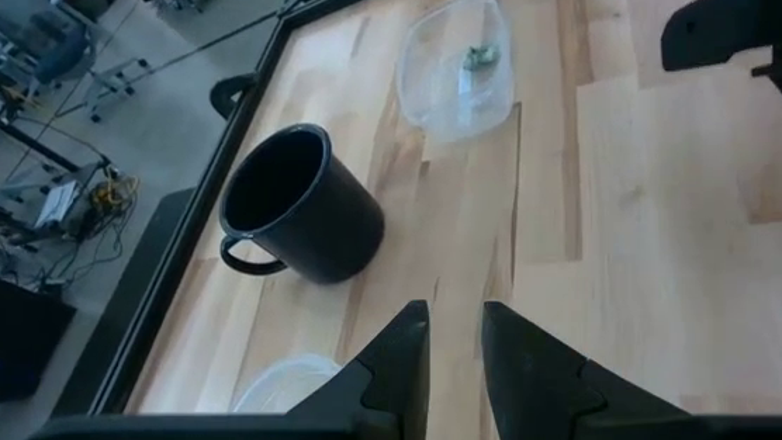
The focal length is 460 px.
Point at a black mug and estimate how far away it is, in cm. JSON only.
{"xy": [298, 207], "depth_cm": 30.0}
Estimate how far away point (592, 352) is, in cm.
25.3
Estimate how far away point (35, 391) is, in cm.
198.4
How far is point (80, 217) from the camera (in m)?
2.543
